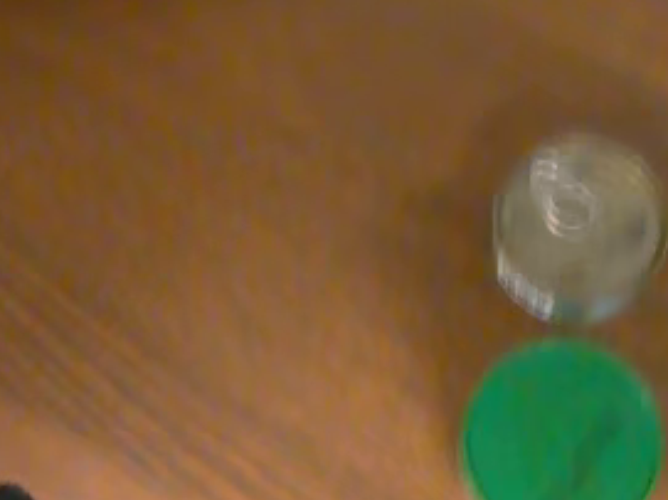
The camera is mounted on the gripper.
Q: Pixel (575, 173) and pixel (13, 296): which of them is farther from the lens?
A: pixel (575, 173)
B: pixel (13, 296)
A: B
Q: How far away from the viewer does pixel (235, 225) sit?
A: 0.387 m
B: 0.600 m
A: A
Q: What is the true 3D distance from pixel (575, 173) to pixel (72, 380)?
A: 0.099 m
B: 0.153 m
C: 0.064 m
D: 0.236 m
A: D
Q: What is the distance between pixel (255, 282) and pixel (553, 195), measured point to point?
A: 0.140 m
B: 0.017 m
C: 0.035 m
D: 0.070 m
A: A
Q: What's the straight distance from pixel (38, 215) over to pixel (235, 225)?
A: 0.092 m
B: 0.057 m
A: A
Q: How far is pixel (72, 380) from me, looking through this camera?
A: 1.435 m
B: 0.374 m
C: 0.732 m
D: 0.191 m
A: B
